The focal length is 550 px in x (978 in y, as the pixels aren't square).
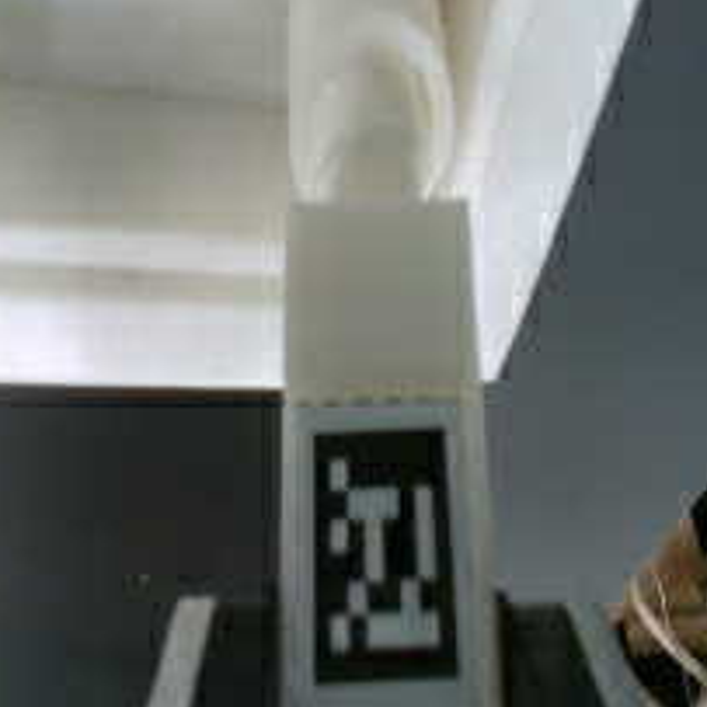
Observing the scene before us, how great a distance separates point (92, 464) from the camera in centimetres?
21.5

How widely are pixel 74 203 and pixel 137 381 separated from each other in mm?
30

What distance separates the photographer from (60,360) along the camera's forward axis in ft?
0.450

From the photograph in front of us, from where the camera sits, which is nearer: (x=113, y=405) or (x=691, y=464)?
(x=113, y=405)

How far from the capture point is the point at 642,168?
0.163 metres

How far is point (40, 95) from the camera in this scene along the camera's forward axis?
0.431 ft

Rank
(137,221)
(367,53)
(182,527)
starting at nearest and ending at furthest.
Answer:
(367,53), (137,221), (182,527)

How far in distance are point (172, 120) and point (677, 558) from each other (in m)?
2.338

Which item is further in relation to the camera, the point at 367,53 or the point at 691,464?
the point at 691,464

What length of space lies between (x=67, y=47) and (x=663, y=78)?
0.492ft

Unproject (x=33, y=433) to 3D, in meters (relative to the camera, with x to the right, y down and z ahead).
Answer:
(-0.118, 0.017, 0.202)

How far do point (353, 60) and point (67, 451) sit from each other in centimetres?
16.8

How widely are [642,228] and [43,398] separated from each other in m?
0.203

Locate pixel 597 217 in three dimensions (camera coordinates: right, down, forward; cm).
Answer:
(7.5, -2.4, 17.1)

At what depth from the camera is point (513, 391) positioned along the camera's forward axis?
0.702 ft

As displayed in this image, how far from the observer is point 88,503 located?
0.229 metres

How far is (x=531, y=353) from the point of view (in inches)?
8.00

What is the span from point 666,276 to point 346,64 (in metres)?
0.145

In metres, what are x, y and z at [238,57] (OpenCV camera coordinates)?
(-0.027, -0.040, 0.130)

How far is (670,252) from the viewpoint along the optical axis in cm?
18.2

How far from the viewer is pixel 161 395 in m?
0.197

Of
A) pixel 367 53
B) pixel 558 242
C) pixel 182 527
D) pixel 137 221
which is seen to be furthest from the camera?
pixel 182 527
